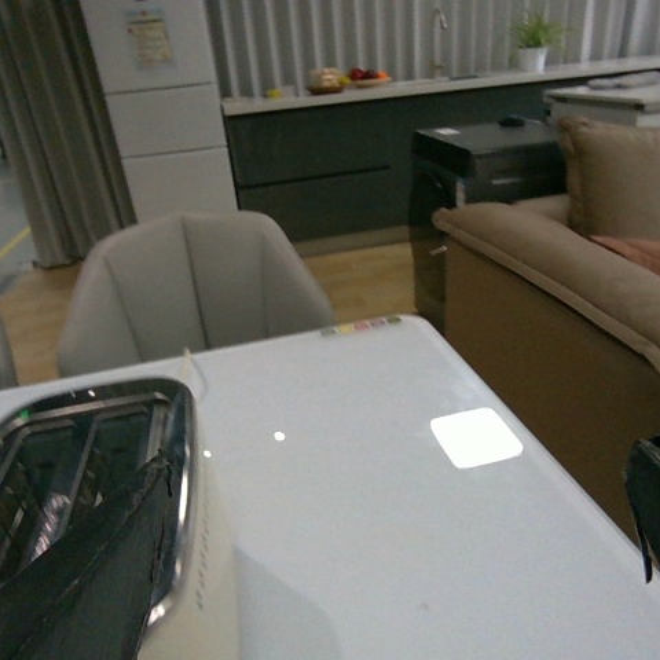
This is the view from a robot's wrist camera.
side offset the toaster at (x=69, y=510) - 0.163 meters left
